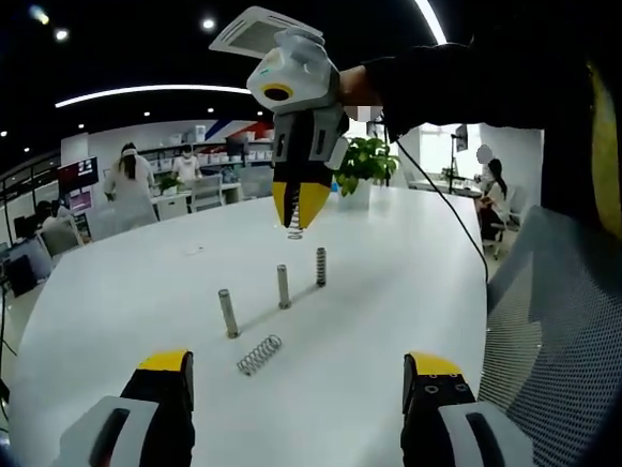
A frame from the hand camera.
Is it pixel (375, 241) or pixel (355, 442) that's farther from the camera?
Pixel (375, 241), I'd say.

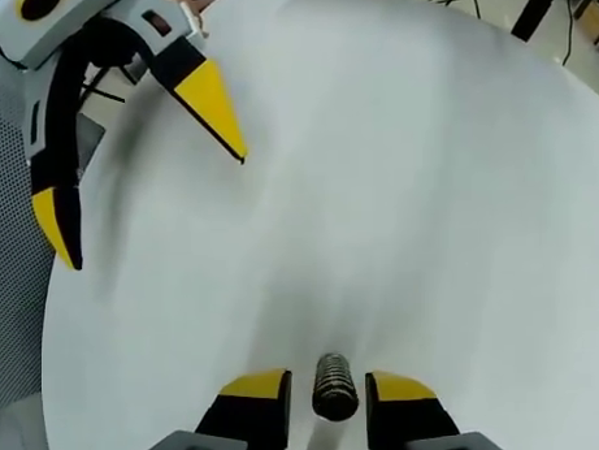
Is it pixel (529, 213) or pixel (382, 60) that's farther from the camera?
Pixel (382, 60), I'd say.

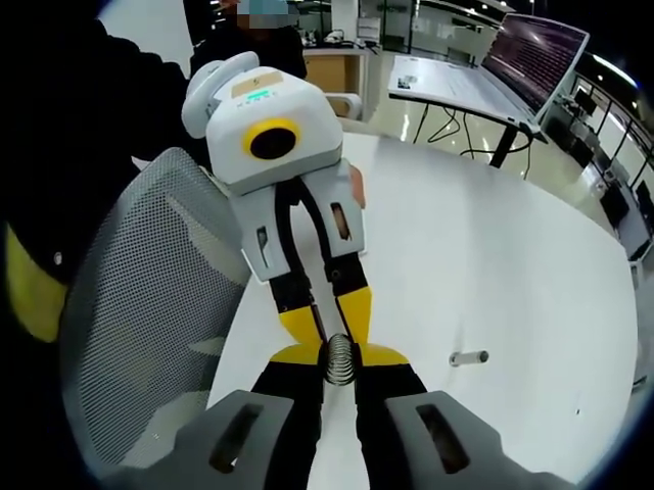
Is it pixel (169, 326) or pixel (300, 180) that's farther from the camera?
Pixel (169, 326), I'd say.

